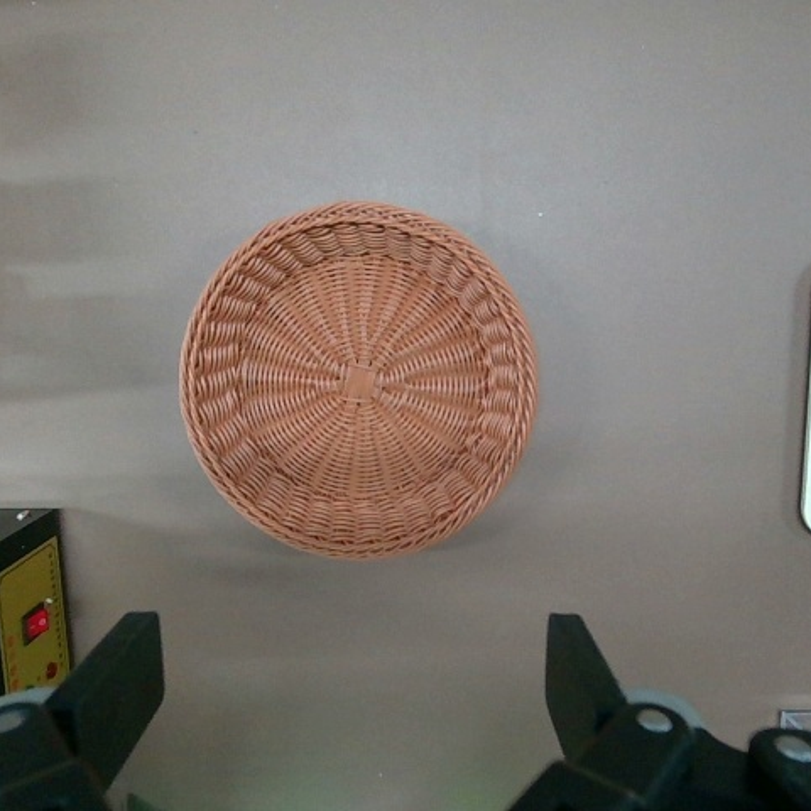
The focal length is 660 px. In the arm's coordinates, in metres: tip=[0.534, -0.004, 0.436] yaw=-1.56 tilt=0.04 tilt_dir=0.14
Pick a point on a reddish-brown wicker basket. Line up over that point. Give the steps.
Reddish-brown wicker basket: pixel (360, 353)
Spot straight below the gripper: (394, 411)
Error right in the picture ≈ -0.028 m
Error up in the picture ≈ 0.051 m
Picture right, in the arm's axes = (cos(yaw), sin(yaw)) = (cos(-1.56), sin(-1.56)) = (0.011, -1.000)
Picture up, in the arm's axes = (-sin(yaw), cos(yaw)) = (1.000, 0.011)
Move = error right × picture right + error up × picture up = -0.028 × (0.011, -1.000) + 0.051 × (1.000, 0.011) = (0.051, 0.029) m
Goal = tip + move = (0.534, -0.004) + (0.051, 0.029) = (0.585, 0.025) m
Distance to move = √(0.051² + 0.029²) = 0.059 m
Lined up already (within 0.02 m)? 0.059 ≥ 0.02, so no
